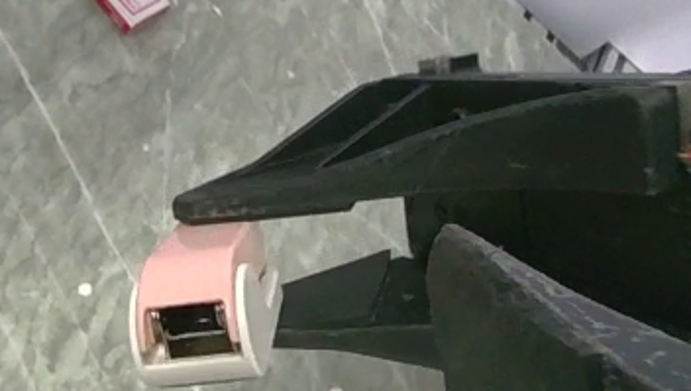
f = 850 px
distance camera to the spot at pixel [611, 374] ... 8.9 cm
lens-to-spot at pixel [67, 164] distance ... 45.7 cm
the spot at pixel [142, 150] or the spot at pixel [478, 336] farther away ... the spot at pixel [142, 150]
